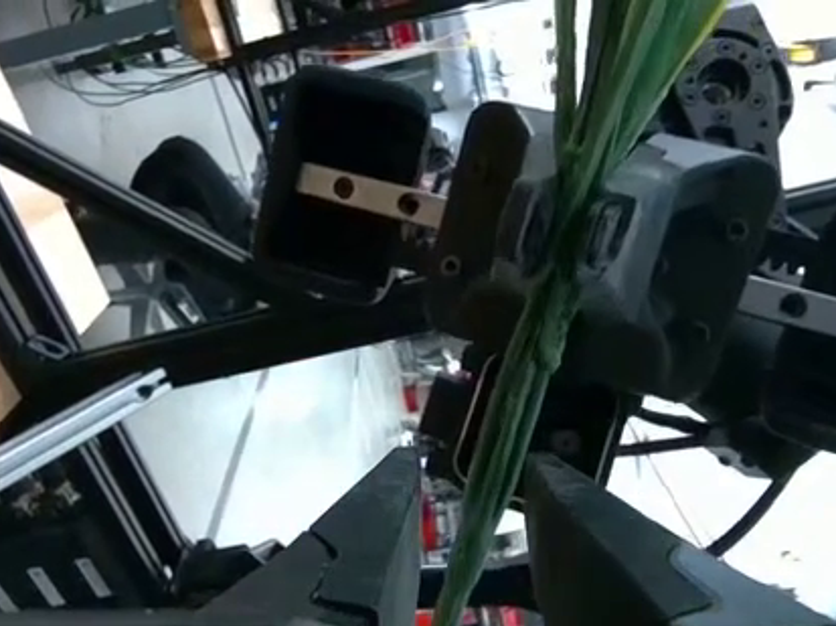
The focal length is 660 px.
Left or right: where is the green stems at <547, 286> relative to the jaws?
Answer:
right
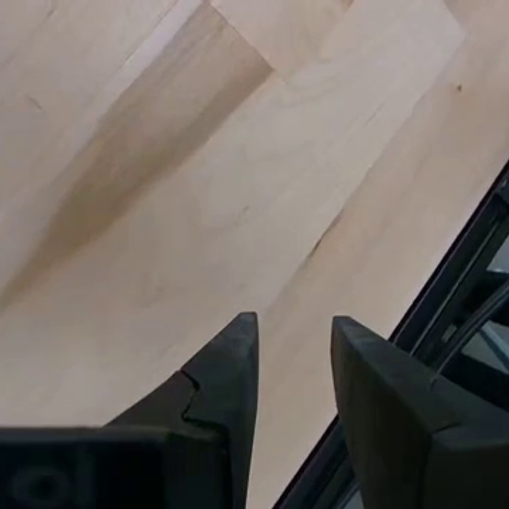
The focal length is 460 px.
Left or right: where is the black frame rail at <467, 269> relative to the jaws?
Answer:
right
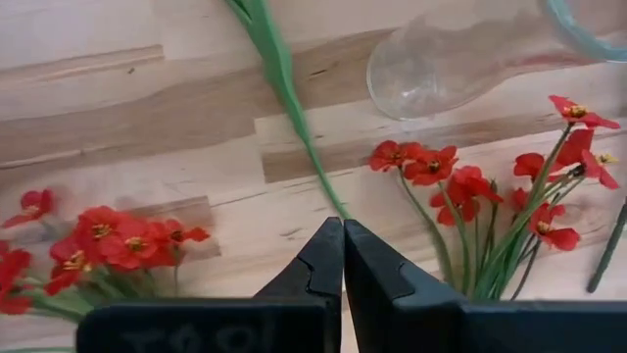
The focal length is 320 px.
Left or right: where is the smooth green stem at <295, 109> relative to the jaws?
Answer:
left
